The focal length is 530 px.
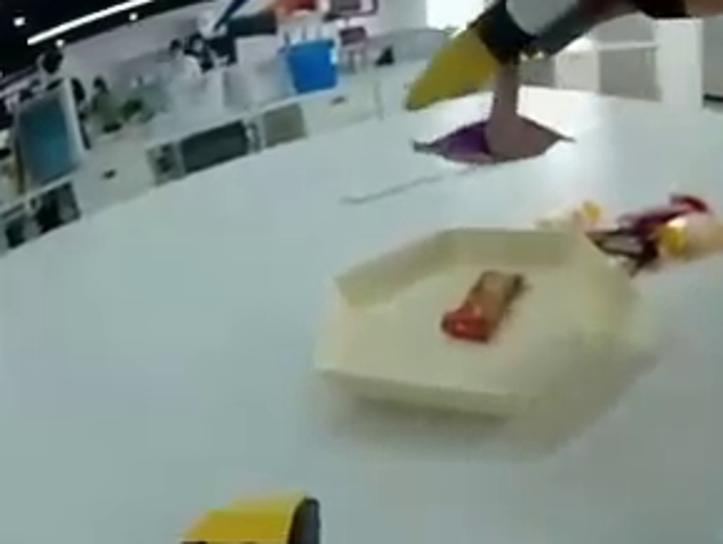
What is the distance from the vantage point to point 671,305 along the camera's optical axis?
31.2 cm

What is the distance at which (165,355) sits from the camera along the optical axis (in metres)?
0.420

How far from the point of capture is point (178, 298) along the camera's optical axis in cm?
52.6

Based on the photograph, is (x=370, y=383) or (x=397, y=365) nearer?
(x=370, y=383)

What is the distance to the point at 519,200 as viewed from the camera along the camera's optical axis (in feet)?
1.819

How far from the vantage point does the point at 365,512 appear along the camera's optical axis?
233mm

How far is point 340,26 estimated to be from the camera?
5.264 m

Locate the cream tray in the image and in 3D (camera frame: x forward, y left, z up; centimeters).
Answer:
(375, 350), at (34.2, -0.8, -5.1)

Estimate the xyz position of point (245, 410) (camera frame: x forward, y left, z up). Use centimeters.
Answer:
(32.9, 7.9, -8.7)

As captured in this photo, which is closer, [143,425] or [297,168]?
[143,425]

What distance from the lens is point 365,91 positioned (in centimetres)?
254.0

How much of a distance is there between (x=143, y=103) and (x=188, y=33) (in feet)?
5.650

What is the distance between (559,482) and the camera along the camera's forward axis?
0.706 feet

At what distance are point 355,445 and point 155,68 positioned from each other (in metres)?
6.931

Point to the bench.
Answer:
(83, 417)

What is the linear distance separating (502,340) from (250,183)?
702 mm

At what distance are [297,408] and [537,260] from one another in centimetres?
21.2

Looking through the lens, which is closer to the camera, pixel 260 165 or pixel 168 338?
pixel 168 338

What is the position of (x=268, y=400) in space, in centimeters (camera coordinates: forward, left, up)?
(33.3, 6.4, -8.1)
